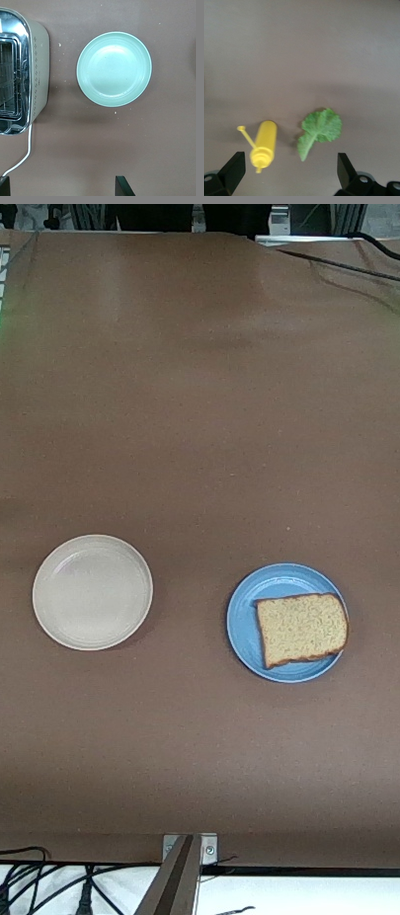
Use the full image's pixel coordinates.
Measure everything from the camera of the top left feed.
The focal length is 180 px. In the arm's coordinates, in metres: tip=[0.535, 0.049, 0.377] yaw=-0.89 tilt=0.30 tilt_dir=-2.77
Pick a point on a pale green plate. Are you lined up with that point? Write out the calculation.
Pale green plate: pixel (114, 69)
Spot straight below the gripper: (82, 88)
Gap right in the image ≈ 0.087 m
Gap up in the image ≈ 0.048 m
Image right, in the arm's axes = (cos(yaw), sin(yaw)) = (cos(-0.89), sin(-0.89)) = (0.629, -0.777)
Image up, in the arm's axes = (-sin(yaw), cos(yaw)) = (0.777, 0.629)
Move = gap right × image right + gap up × image up = 0.087 × (0.629, -0.777) + 0.048 × (0.777, 0.629) = (0.092, -0.037) m
Target = tip + move = (0.535, 0.049) + (0.092, -0.037) = (0.627, 0.012) m
Length of the move = √(0.092² + (-0.037)²) = 0.099 m
Lined up (within 0.02 m)? 0.099 ≥ 0.02, so no
